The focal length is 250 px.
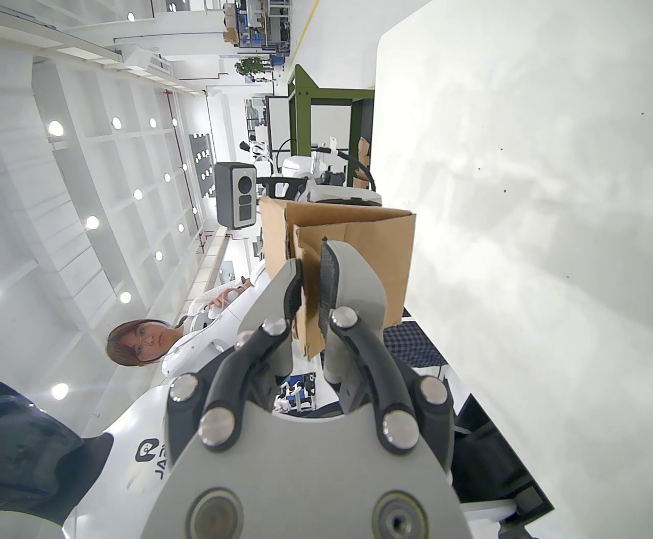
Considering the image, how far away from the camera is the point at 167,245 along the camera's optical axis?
5.749 metres

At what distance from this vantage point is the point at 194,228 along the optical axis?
22.349ft

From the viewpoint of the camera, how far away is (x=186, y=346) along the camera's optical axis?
0.538m

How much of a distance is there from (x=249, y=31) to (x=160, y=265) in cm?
495.6

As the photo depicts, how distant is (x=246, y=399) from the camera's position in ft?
0.215

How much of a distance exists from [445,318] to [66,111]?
18.355ft

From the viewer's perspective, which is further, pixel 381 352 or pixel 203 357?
pixel 203 357

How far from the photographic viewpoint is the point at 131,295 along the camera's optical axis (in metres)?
4.528

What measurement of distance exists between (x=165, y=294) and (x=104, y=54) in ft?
14.814

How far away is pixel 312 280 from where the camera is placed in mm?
132

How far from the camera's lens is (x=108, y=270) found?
4.252m

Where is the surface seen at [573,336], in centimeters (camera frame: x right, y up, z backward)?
(26.3, -8.2, -23.2)

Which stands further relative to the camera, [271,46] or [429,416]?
[271,46]

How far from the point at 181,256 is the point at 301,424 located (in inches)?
281.56

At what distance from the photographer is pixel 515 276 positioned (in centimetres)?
30.0

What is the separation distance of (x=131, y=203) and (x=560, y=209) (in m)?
6.065

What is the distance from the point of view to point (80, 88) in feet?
11.655

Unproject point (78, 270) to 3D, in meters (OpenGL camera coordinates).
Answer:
(-3.789, -0.205, -3.574)

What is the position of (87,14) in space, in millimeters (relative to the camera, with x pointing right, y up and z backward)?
(-3645, 3785, -3191)

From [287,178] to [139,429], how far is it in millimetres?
443

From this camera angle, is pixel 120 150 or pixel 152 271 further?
pixel 152 271

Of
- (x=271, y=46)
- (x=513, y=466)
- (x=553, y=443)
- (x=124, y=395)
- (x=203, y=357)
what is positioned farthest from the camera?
(x=271, y=46)

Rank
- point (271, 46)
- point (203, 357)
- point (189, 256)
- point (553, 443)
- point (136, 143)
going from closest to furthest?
1. point (553, 443)
2. point (203, 357)
3. point (271, 46)
4. point (136, 143)
5. point (189, 256)
